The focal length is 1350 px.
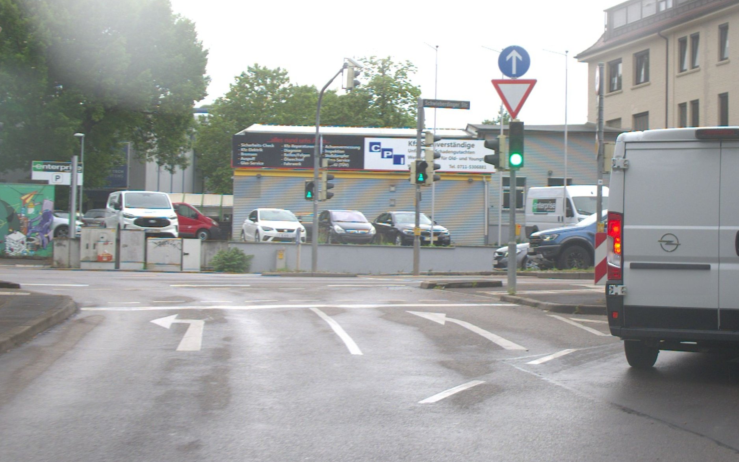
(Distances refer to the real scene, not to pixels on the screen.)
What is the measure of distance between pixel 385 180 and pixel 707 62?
16190 millimetres

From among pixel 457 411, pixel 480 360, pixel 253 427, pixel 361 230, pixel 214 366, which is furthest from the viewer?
pixel 361 230

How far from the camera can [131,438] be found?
326 inches

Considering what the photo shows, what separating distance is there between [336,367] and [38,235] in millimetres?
38599

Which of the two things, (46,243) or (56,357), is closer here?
(56,357)

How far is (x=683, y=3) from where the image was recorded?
217 feet

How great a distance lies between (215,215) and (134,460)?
58.8m

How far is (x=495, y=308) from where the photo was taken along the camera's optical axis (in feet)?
63.8

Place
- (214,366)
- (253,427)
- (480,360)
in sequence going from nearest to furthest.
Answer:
1. (253,427)
2. (214,366)
3. (480,360)

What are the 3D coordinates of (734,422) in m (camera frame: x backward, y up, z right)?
(-9.54, -1.34, 2.58)

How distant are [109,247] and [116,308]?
2613 centimetres

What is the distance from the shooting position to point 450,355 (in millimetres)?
13277

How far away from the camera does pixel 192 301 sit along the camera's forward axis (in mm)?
20462

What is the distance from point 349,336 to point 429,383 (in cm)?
401

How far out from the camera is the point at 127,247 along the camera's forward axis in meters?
44.5

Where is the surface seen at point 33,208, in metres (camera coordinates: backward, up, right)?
(-48.81, 0.82, -12.15)

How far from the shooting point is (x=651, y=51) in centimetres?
6876

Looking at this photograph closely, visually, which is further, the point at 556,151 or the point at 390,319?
the point at 556,151

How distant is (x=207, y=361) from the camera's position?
485 inches

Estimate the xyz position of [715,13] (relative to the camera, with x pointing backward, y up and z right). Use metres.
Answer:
(-62.00, 9.91, 15.90)

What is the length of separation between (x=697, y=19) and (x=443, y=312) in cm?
4862

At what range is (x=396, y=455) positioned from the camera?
8021 mm

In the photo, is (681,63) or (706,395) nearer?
(706,395)
